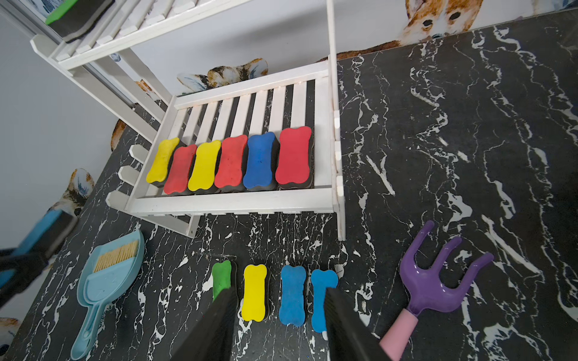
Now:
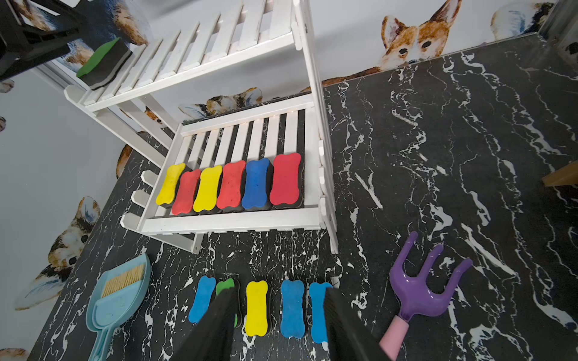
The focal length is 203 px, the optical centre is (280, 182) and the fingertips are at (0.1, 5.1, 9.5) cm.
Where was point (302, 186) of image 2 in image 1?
[312, 164]
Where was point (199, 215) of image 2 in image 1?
[195, 195]
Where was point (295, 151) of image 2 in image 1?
[304, 125]
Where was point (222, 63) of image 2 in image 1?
[225, 3]
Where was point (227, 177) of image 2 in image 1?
[226, 153]
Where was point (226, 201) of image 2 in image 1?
[225, 179]
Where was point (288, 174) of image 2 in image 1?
[297, 150]
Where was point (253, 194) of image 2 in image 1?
[256, 172]
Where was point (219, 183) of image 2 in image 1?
[217, 159]
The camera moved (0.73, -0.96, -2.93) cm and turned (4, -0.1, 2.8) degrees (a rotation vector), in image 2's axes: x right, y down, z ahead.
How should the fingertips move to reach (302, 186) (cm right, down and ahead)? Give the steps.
Same point in image 1: (312, 164)
Lens distortion: small, but non-square pixels can throw off triangulation
Depth ≈ 27.3 cm
Right of the camera ≈ 3.1 cm
Down from the camera ≈ 0.4 cm
Offset = (right, down, depth) − fingertips = (3.1, 0.4, 27.3) − (0.1, 5.1, 9.5) = (3.0, -4.7, 17.8) cm
Between the fingers? no
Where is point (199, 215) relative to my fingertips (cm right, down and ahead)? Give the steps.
Same point in image 1: (195, 195)
Lens distortion: small
Without the rotation = (195, 195) rotated by (-4, 0.1, -2.8) degrees = (196, 213)
Shift in x = 196 − 199 = -3 px, too small to triangulate
Depth ≈ 29.0 cm
Right of the camera ≈ -11.5 cm
Down from the camera ≈ 4.4 cm
Offset = (right, down, depth) − fingertips = (-11.5, 4.4, 29.0) − (0.1, 5.1, 9.5) = (-11.6, -0.7, 19.5) cm
Between the fingers? no
